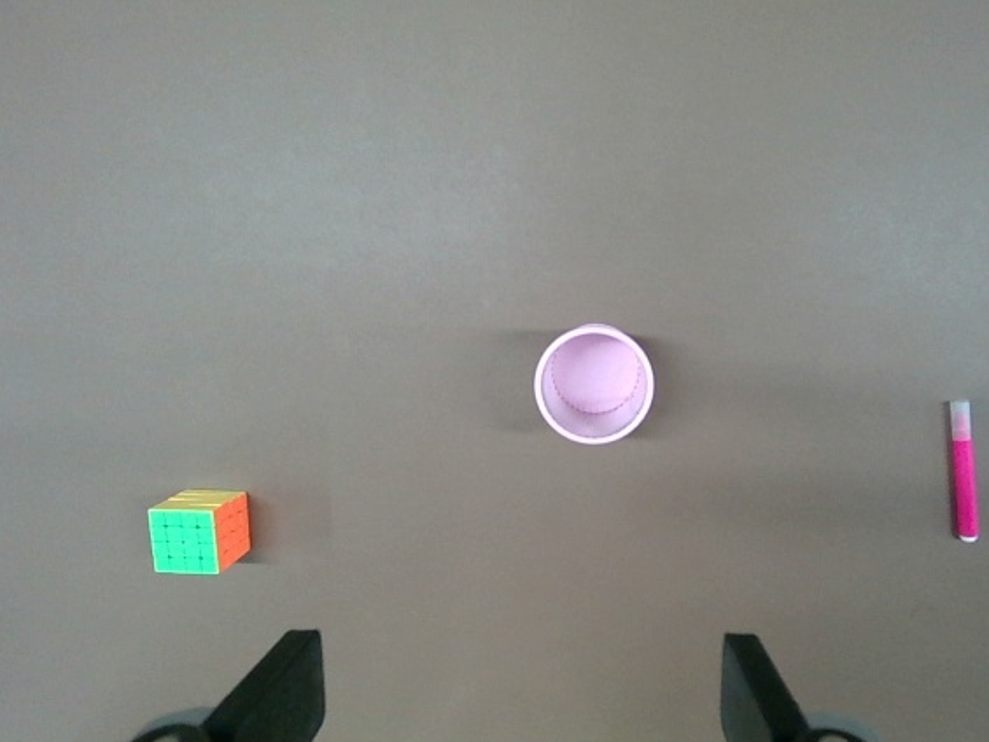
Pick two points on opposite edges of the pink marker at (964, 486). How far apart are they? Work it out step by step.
Actual span ~ 12.9 cm
Edge pixels: (960, 401), (968, 540)
Span in the image = sqrt((968 - 960)**2 + (540 - 401)**2) = 139 px
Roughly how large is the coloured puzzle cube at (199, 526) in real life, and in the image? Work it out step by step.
Actual span ~ 7.6 cm
Edge pixels: (199, 490), (199, 573)
Span in the image = 573 - 490 = 83 px
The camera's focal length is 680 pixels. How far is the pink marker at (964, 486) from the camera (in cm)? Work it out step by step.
Depth = focal length * actual span / span in the image = 680 * 12.9 / 139 = 63.1 cm
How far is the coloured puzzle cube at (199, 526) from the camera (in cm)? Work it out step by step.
Depth = focal length * actual span / span in the image = 680 * 7.6 / 83 = 62.3 cm
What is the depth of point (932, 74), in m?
0.547
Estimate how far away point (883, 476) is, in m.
0.613
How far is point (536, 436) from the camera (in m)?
0.621
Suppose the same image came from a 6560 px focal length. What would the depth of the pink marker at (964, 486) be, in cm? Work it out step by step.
Depth = focal length * actual span / span in the image = 6560 * 12.9 / 139 = 608.8 cm
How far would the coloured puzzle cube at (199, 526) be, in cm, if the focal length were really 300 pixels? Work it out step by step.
Depth = focal length * actual span / span in the image = 300 * 7.6 / 83 = 27.5 cm
